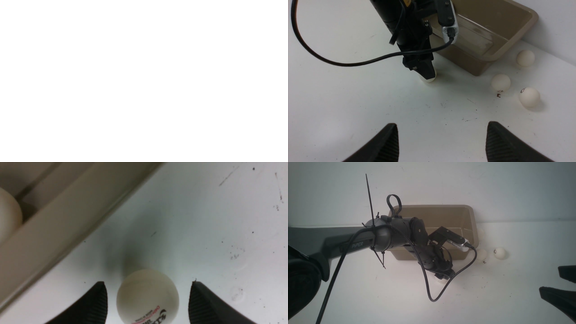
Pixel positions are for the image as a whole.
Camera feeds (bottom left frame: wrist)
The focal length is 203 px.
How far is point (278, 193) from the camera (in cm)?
16.5
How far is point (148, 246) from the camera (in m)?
0.15
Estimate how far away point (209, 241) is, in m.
0.16
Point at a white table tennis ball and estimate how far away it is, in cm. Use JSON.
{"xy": [147, 297], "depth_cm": 11.2}
